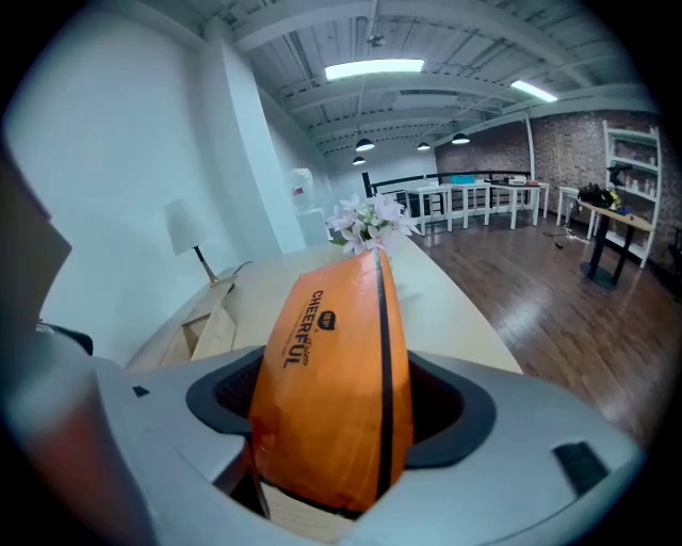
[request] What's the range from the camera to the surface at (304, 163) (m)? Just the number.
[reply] 2.98
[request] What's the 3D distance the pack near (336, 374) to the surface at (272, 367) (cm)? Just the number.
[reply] 4
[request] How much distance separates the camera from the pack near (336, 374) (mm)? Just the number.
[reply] 74
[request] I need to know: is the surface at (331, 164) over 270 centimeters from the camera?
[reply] yep
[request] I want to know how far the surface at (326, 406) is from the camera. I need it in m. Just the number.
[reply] 0.06
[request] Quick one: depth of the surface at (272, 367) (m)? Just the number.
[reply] 0.09
